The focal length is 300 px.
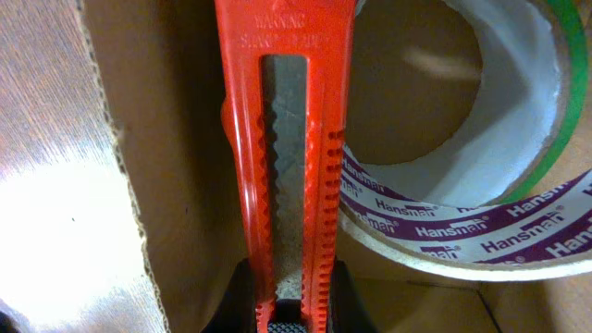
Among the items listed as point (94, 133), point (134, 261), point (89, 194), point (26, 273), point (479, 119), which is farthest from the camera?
point (26, 273)

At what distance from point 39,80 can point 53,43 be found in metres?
0.024

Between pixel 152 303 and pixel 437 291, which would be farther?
pixel 152 303

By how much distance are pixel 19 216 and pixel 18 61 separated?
11.1 cm

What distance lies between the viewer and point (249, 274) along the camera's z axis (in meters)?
0.083

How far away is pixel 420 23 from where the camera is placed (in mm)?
120

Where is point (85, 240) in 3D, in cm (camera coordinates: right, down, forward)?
(-14.2, 5.2, 20.3)

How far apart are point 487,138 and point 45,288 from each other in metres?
0.316

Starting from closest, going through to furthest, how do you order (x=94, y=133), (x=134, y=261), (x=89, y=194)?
(x=94, y=133), (x=89, y=194), (x=134, y=261)

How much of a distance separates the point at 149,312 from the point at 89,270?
54 mm

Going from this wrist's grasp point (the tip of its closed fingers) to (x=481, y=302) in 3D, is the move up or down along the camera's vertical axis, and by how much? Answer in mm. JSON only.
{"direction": "down", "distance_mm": 47}

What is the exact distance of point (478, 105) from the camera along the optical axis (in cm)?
13.1

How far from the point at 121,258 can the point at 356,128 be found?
7.18 inches

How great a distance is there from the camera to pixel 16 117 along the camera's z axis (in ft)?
0.546

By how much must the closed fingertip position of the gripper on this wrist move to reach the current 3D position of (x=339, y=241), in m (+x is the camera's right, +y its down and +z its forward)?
(0.027, 0.010, 0.082)

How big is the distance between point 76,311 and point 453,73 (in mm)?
313

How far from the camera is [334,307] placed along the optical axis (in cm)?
7.5

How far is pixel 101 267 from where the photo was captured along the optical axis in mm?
214

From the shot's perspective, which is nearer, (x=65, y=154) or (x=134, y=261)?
(x=65, y=154)

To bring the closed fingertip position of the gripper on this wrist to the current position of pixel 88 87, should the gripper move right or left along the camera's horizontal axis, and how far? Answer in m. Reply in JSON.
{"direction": "left", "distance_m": 0.105}

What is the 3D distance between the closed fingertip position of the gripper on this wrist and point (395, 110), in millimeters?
87

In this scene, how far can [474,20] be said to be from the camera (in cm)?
11.6

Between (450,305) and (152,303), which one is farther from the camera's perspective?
(152,303)

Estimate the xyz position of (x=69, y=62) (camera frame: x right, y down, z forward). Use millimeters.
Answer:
(-111, -51, 148)

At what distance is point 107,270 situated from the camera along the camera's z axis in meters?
0.214

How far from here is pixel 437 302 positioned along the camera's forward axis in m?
0.177

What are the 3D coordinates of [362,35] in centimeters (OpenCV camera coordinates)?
(2.9, -5.4, 12.5)
